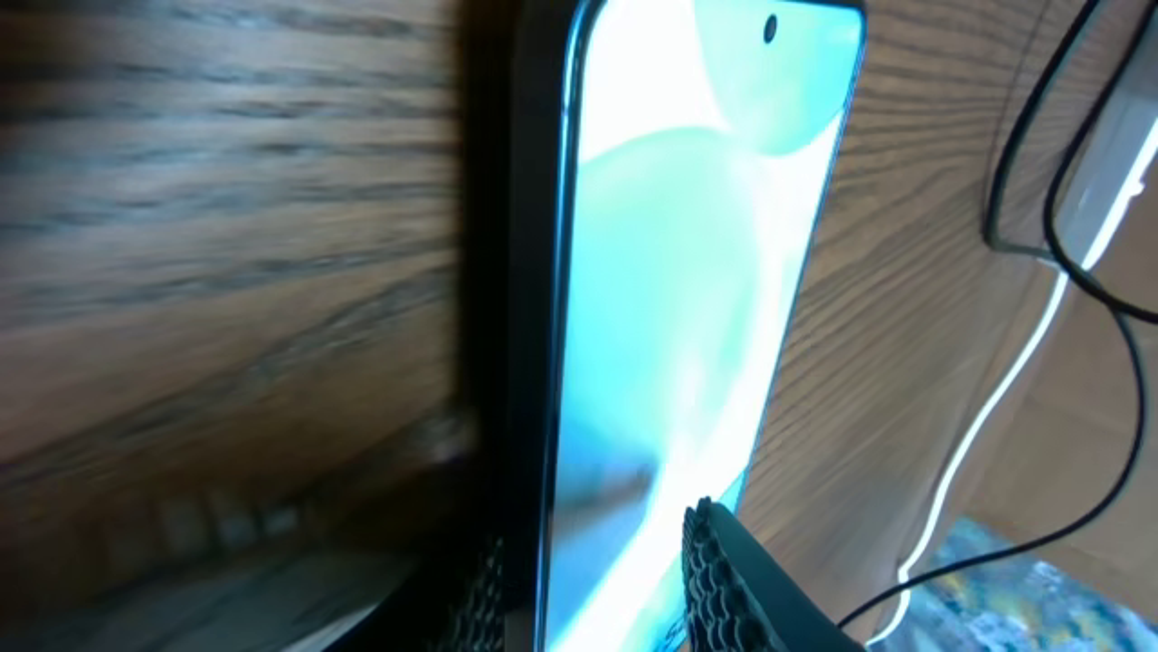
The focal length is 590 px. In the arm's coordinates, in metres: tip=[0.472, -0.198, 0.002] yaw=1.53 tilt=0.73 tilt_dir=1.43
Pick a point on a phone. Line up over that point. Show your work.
Phone: at (684, 93)
Spot straight below the gripper: (574, 535)
Error right in the picture: about 0.014 m
Error up in the picture: about 0.066 m
Picture right, in the arm's axes = (cos(yaw), sin(yaw)) = (cos(1.53), sin(1.53)) = (0.041, 0.999)
Picture up, in the arm's axes = (-sin(yaw), cos(yaw)) = (-0.999, 0.041)
Move = error right * picture right + error up * picture up = 0.014 * (0.041, 0.999) + 0.066 * (-0.999, 0.041) = (-0.065, 0.017) m
Goal = tip + move = (0.472, -0.198) + (-0.065, 0.017) = (0.407, -0.181) m
Length of the move = sqrt((-0.065)^2 + 0.017^2) = 0.067 m
Lined up before the move (within 0.02 m)? 0.067 >= 0.02, so no
